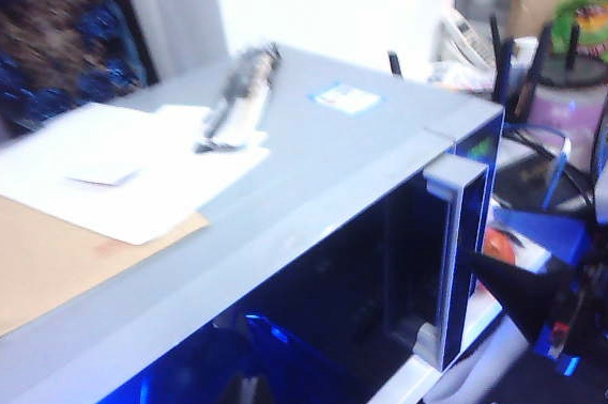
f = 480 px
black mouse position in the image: no black mouse in view
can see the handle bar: yes
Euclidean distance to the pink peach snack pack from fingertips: pink peach snack pack not found
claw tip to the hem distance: no hem in this image
